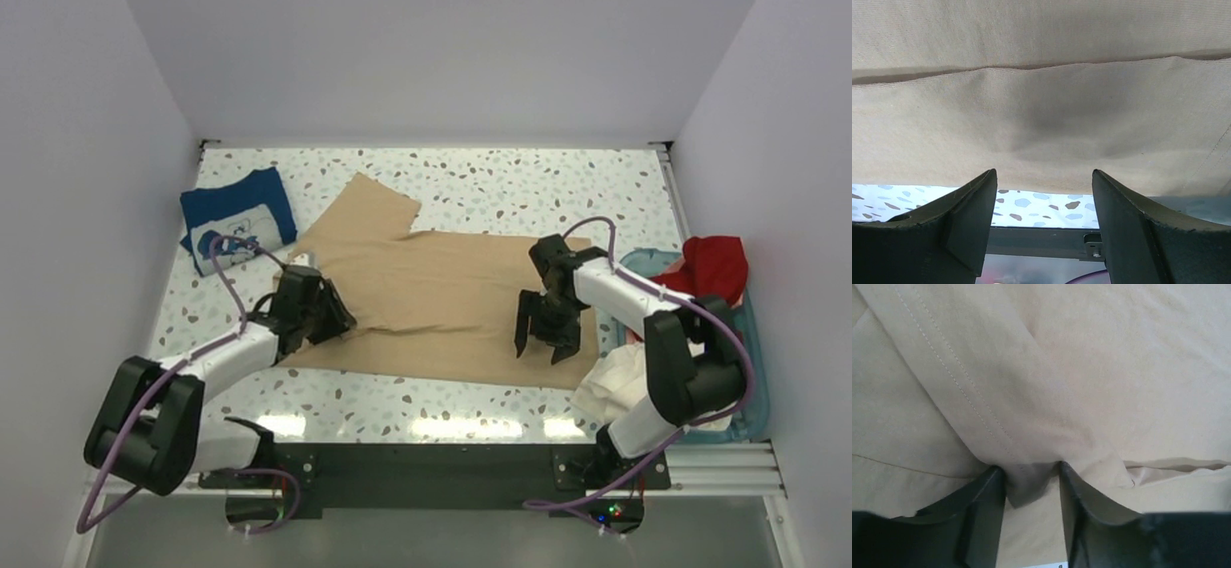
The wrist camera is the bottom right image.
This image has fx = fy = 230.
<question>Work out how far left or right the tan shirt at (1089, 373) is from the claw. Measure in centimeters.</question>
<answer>From here, 4.0 cm to the right.</answer>
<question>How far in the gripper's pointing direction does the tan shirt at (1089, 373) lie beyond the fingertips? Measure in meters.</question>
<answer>About 0.060 m along the axis.</answer>
